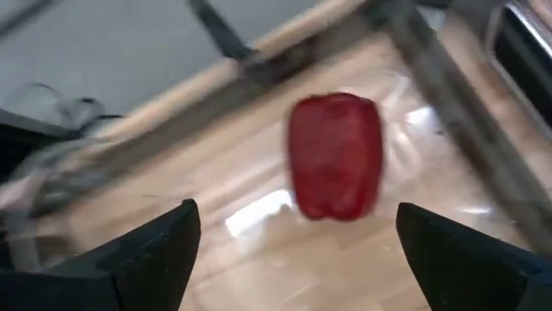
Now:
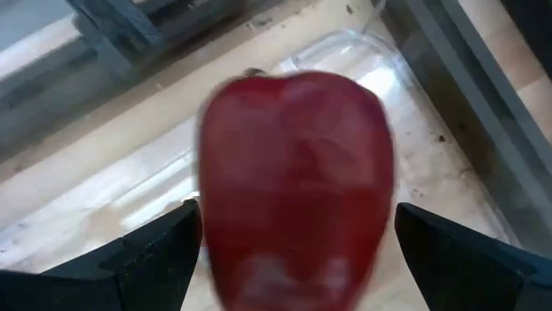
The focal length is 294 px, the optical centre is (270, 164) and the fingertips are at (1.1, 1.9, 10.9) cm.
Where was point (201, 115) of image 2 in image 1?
[291, 116]
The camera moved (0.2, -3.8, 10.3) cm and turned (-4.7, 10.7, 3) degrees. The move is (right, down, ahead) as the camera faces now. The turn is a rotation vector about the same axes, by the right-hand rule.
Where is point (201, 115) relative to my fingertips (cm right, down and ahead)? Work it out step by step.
In image 1: (291, 116)
Lens distortion: small
Without the rotation = (291, 116) rotated by (4.7, -10.7, -3) degrees = (233, 91)
Shift in x = 233 - 201 = 32 px
Pixels from centre = 233 - 270 = -37 px
Depth = (focal length * move right - pixels from centre * move ahead) / shift = (294 * 0.2 - (-37) * 10.3) / 32 = (58.8 - (-381.1)) / 32 = 439.9 / 32 = 13.7 cm
Right of the camera = (x - centre x) * depth / focal length = (201 - 270) * 13.7 / 294 = -3.2 cm
Down from the camera = (y - centre y) * depth / focal length = (115 - 164) * 13.7 / 294 = -2.3 cm
From the fingertips = (right, down, depth) - fingertips = (-3.2, -2.3, 13.7) - (1.1, 1.9, 10.9) = (-4.3, -4.2, 2.8) cm
Between the fingers? no
